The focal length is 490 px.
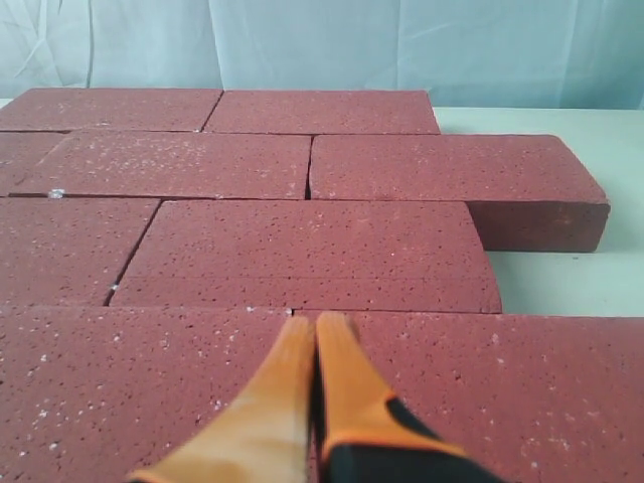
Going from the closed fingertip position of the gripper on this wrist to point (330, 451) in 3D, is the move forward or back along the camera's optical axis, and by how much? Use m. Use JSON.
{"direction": "back", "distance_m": 0.047}

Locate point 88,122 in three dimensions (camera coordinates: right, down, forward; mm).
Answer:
(-240, -102, 515)

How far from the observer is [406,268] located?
1.057 feet

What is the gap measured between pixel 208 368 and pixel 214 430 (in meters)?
0.199

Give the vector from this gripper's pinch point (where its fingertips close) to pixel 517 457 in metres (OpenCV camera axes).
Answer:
(0.087, 0.072, 0.100)

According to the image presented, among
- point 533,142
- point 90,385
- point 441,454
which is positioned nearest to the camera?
point 441,454

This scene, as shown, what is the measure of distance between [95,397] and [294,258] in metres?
0.141

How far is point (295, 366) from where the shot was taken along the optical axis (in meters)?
0.091

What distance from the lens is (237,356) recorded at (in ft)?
0.867

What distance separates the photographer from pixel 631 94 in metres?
0.645

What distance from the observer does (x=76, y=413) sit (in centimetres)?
24.0

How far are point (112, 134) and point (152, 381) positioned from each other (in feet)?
1.025

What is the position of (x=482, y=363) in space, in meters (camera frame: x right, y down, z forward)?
(0.084, 0.074, 0.260)

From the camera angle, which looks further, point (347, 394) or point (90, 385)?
point (90, 385)

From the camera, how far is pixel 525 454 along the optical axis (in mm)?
221

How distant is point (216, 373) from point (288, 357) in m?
0.178

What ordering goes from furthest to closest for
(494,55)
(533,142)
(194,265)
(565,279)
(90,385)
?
(494,55) → (533,142) → (565,279) → (194,265) → (90,385)

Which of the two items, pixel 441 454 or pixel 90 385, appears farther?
pixel 90 385

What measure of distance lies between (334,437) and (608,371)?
0.237 m

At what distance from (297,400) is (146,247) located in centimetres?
28.9

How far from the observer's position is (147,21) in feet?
2.174

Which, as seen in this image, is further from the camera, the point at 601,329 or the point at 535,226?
the point at 535,226

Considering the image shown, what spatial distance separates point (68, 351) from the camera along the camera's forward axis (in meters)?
0.270

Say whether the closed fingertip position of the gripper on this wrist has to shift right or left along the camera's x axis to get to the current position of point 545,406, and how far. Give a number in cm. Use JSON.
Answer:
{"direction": "right", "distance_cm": 10.8}

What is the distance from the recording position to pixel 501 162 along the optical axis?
43.3 cm

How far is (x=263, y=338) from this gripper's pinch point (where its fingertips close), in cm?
16.0

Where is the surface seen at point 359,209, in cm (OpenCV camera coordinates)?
(3.0, -0.9, 37.8)
